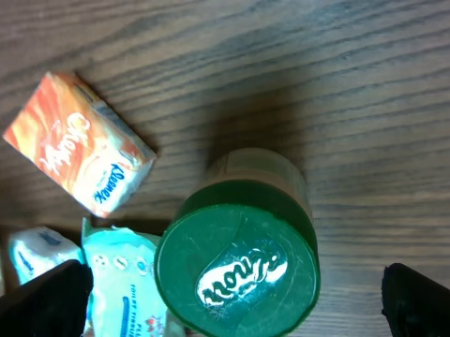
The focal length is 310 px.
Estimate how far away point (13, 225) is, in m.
0.228
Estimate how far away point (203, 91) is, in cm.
18.1
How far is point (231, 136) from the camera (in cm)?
18.7
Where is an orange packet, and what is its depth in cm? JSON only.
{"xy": [68, 132], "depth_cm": 16.6}
